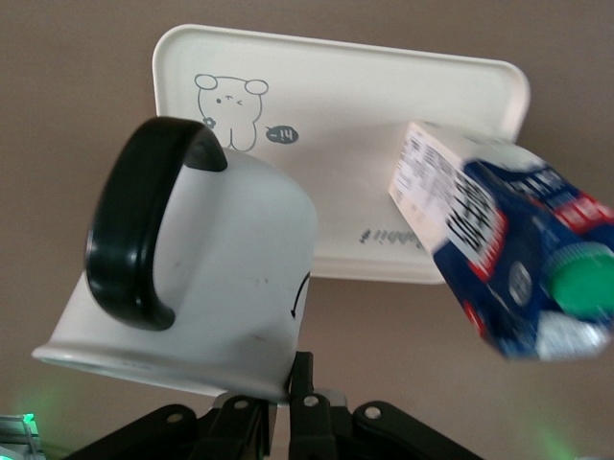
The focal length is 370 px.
Q1. Is it the case that the surface at (x=547, y=430) lies farther from the camera than the cup at (x=207, y=279)? Write 1 for yes and 0 for no.
A1. 1

Q2. Depth of the surface at (x=151, y=31) from the viewer in mm?
A2. 292 millimeters

Q3. Is the surface at (x=471, y=101) or is the surface at (x=460, y=264) the farther one from the camera?
A3. the surface at (x=471, y=101)

Q4. what's the real distance the surface at (x=469, y=67) to the surface at (x=151, y=31)
[mm]
A4. 262 millimeters

Q5. What depth would a depth sensor at the camera report for the surface at (x=469, y=67) in mm?
A5. 312 millimeters

